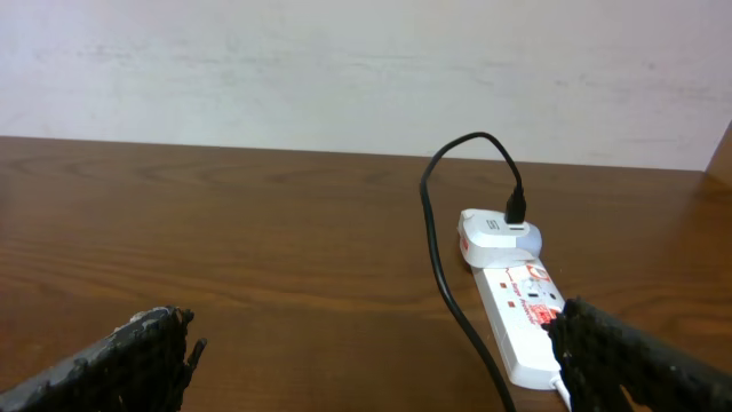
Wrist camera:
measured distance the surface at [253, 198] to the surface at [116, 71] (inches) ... 12.6
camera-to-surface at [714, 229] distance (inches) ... 18.2
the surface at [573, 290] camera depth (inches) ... 14.1
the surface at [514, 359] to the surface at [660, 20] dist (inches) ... 21.1
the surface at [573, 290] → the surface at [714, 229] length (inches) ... 10.4
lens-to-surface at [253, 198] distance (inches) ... 19.1
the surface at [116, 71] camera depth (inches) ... 22.3
